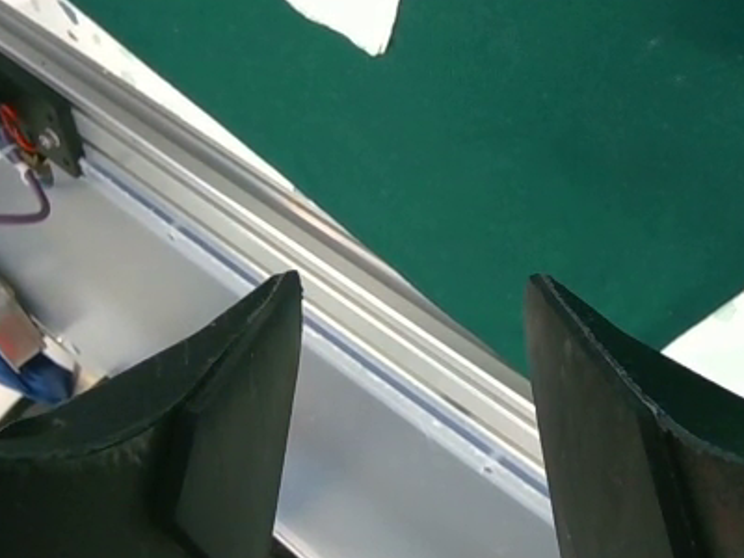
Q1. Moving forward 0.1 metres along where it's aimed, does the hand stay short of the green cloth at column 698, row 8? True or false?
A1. false

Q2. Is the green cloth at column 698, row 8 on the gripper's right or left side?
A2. right

